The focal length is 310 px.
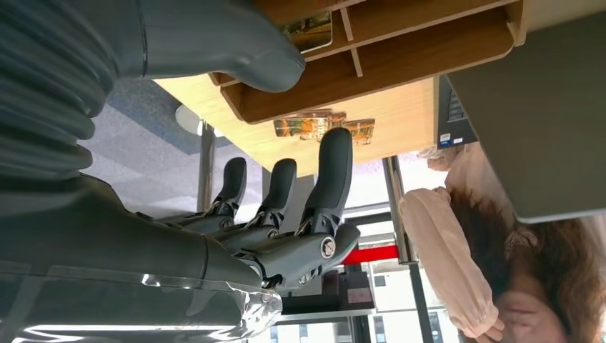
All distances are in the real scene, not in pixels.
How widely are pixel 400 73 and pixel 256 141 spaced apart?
1.211 ft

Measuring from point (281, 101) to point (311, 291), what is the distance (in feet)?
2.823

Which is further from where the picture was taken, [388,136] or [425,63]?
[388,136]

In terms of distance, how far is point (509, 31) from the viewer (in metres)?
0.196

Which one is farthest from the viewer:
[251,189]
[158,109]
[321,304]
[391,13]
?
[251,189]

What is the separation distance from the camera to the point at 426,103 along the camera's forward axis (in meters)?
0.482

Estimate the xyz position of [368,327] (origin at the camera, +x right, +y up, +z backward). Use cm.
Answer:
(67.3, -154.3, -310.8)

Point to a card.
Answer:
[309, 31]

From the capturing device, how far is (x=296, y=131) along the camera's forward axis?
1.724ft

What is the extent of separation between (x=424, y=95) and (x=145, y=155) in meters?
2.058

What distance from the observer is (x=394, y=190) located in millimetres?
1187

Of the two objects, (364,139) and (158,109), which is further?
(158,109)

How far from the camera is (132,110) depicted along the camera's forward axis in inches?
65.17

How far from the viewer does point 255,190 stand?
112.53 inches

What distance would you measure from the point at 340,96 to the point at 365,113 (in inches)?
11.33

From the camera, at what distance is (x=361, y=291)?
1.031m

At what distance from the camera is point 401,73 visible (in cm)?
21.3

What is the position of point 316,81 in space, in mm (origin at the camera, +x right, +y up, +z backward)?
(11, 72, -234)
